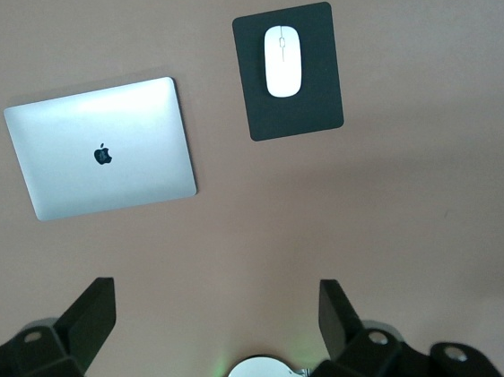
Input: Does dragging the laptop leftward take it away from the middle of the image?
Options: yes | no
Output: yes
Input: If things can only be pushed leftward in the camera's view, which of the mouse or the laptop should be pushed to widen the gap between them?
Options: the laptop | the mouse
Output: the laptop
Input: Is it a mistake to try to cover the mouse with a cloth cut exactly to the outline of the laptop?
Options: yes | no
Output: no
Input: Tearing strips off a print of this image starting at its bottom, which of the mouse or the laptop is torn away first?
Options: the laptop | the mouse
Output: the laptop
